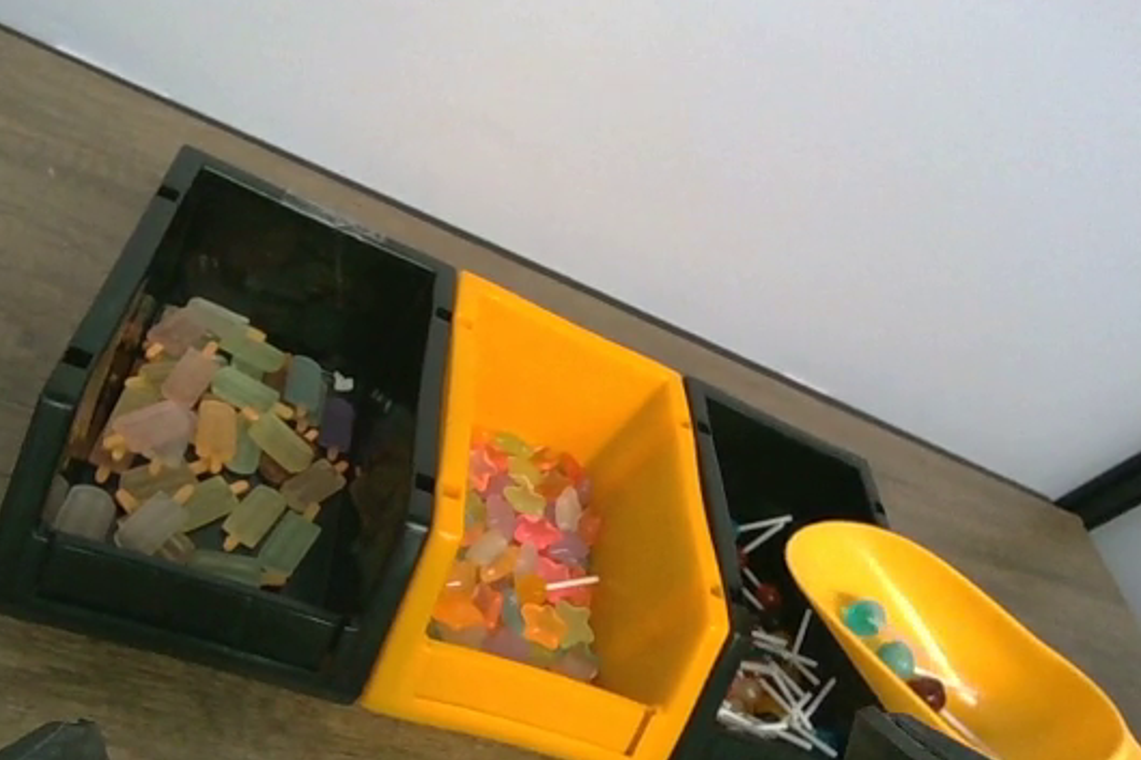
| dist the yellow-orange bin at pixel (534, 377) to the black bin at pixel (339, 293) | 10 centimetres |
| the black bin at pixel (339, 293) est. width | 12 centimetres |
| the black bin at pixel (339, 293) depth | 37 centimetres |
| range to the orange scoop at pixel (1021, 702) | 29 centimetres |
